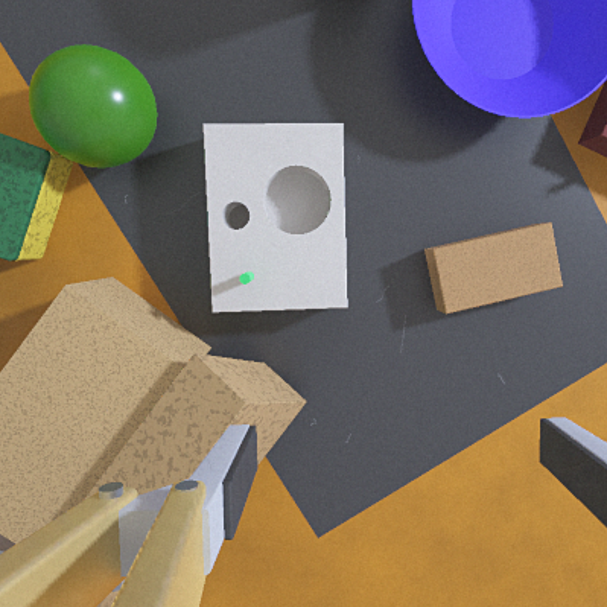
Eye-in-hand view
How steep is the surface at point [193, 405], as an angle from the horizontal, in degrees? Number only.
27
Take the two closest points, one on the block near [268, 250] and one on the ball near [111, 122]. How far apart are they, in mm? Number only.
28
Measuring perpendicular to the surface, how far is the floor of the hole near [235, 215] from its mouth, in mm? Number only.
30
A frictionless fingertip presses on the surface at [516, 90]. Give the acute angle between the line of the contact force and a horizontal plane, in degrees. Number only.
51
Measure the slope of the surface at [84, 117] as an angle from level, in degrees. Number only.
24
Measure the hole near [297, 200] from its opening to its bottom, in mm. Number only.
22
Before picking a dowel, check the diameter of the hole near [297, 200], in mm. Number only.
42
